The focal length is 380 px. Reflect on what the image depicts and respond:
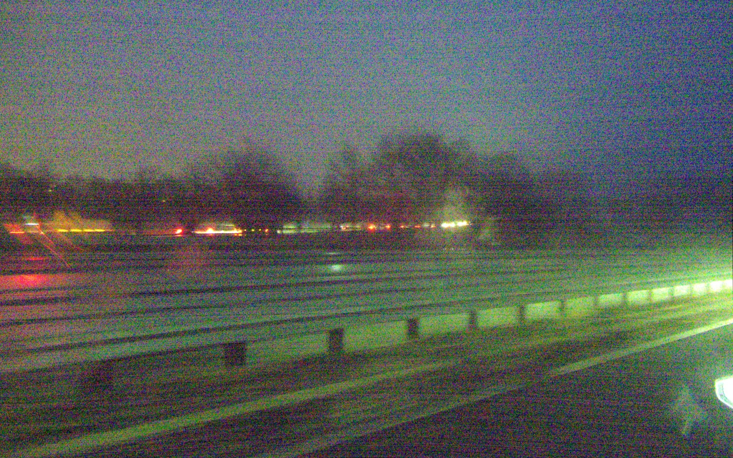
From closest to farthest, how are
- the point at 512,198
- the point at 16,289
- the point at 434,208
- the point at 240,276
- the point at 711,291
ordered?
the point at 16,289 → the point at 240,276 → the point at 711,291 → the point at 434,208 → the point at 512,198

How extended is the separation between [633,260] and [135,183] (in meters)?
71.1

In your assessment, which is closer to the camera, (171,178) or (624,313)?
(624,313)

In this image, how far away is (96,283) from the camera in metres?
2.66

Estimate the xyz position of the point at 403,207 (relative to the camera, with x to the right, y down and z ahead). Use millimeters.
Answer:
(2871, -2005, 31749)

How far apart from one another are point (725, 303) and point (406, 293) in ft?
28.7

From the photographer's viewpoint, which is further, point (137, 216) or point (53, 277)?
point (137, 216)

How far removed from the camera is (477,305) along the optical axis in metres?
4.70

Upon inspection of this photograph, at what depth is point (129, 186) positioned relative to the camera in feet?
204

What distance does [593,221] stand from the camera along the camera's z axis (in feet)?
163

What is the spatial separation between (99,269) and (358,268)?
7.08 ft

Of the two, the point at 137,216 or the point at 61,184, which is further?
the point at 137,216

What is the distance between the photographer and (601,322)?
5843 millimetres

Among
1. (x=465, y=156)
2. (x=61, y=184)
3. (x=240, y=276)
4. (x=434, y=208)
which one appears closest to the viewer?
(x=240, y=276)

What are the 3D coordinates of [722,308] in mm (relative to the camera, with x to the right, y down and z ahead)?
(7707, 1611, 8208)

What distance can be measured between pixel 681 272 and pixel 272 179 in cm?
4095

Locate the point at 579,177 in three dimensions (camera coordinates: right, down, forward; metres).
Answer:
(28.26, -7.05, 50.58)

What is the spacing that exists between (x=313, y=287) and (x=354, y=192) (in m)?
32.6

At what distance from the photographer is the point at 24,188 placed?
52.6 m

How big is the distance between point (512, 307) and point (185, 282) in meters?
5.02

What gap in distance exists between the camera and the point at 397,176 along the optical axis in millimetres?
32748

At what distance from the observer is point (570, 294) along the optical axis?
5851mm

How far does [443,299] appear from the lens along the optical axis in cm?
447
